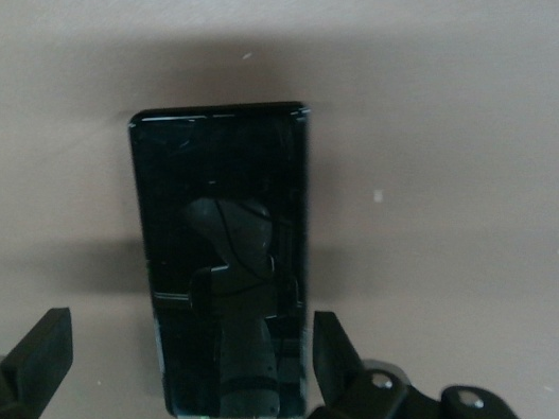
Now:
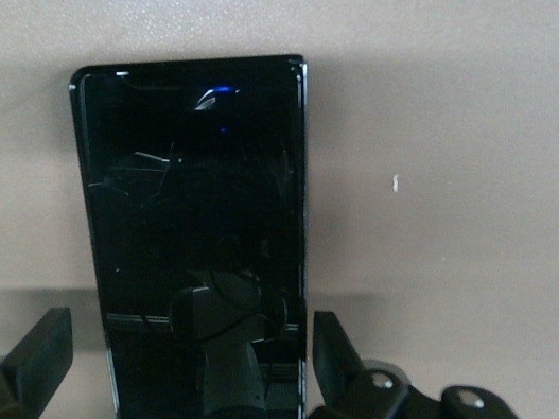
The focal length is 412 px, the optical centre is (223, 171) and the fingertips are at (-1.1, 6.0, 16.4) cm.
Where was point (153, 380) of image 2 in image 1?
[190, 346]
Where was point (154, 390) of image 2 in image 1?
[191, 354]
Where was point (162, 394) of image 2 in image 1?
[198, 356]
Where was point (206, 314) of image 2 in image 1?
[223, 292]
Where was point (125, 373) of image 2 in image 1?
[169, 342]
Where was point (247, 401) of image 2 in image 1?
[261, 372]
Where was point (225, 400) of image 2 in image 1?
[240, 370]
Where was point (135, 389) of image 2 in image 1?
[176, 355]
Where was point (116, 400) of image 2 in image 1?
[161, 364]
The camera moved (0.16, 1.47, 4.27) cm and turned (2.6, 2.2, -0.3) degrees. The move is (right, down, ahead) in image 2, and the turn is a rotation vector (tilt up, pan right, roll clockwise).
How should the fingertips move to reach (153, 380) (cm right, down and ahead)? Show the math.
In image 1: (190, 346)
Lens distortion: small
Without the rotation = (190, 346) rotated by (-2.6, -2.2, 0.3) degrees = (172, 369)
Shift in x = 172 − 153 = 19 px
Pixels from centre = 172 − 223 = -51 px
Depth = (focal length × move right − pixels from centre × move ahead) ÷ shift = (412 × 0.16 − (-51) × 4.27) ÷ 19 = (65.92 − (-217.77)) ÷ 19 = 283.69 ÷ 19 = 14.9 cm
Right of the camera = (x − centre x) × depth ÷ focal length = (153 − 223) × 14.9 ÷ 412 = -2.5 cm
Down from the camera = (y − centre y) × depth ÷ focal length = (380 − 171) × 14.9 ÷ 412 = 7.6 cm
From the fingertips = (right, down, depth) − fingertips = (-2.5, 7.6, 14.9) − (-1.1, 6.0, 16.4) = (-1.4, 1.6, -1.5) cm
Is that point where the fingertips would close? maybe
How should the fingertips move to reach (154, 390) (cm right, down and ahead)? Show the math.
In image 1: (191, 354)
Lens distortion: small, but the shift is too small to rely on once the turn is undone
Estimated depth ≈ 14.5 cm
Right of the camera = (x − centre x) × depth ÷ focal length = (154 − 223) × 14.5 ÷ 412 = -2.4 cm
Down from the camera = (y − centre y) × depth ÷ focal length = (390 − 171) × 14.5 ÷ 412 = 7.7 cm
From the fingertips = (right, down, depth) − fingertips = (-2.4, 7.7, 14.5) − (-1.1, 6.0, 16.4) = (-1.3, 1.7, -1.9) cm
Is that point where the fingertips would close? maybe
